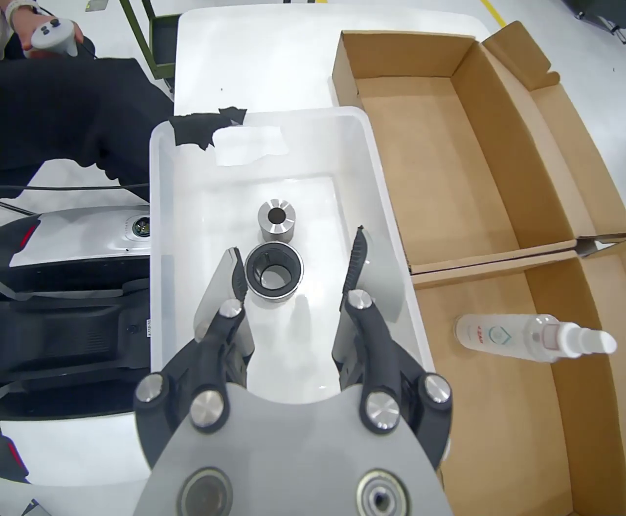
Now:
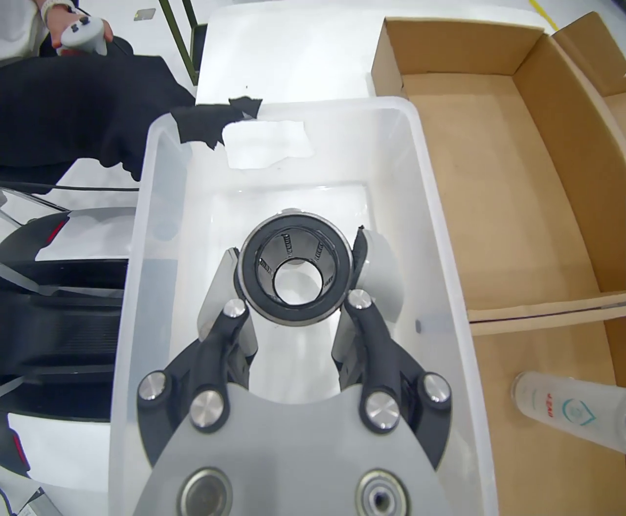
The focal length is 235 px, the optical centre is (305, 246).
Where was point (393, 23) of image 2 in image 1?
[349, 36]
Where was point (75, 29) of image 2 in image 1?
[46, 31]
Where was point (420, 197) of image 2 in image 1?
[373, 184]
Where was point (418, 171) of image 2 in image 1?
[371, 165]
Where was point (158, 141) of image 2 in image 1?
[158, 145]
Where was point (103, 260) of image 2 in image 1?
[82, 261]
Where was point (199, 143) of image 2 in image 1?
[192, 145]
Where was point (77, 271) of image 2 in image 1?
[54, 274]
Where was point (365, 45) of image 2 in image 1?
[325, 51]
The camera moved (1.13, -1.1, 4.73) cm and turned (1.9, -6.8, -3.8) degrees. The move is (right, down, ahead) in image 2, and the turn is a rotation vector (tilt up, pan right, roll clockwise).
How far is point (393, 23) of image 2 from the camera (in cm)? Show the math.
In image 1: (349, 36)
Lens distortion: too large to triangulate
Estimated depth ~ 24.3 cm
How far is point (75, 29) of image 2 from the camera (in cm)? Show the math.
In image 1: (46, 31)
Lens distortion: too large to triangulate
Estimated depth ~ 30.6 cm
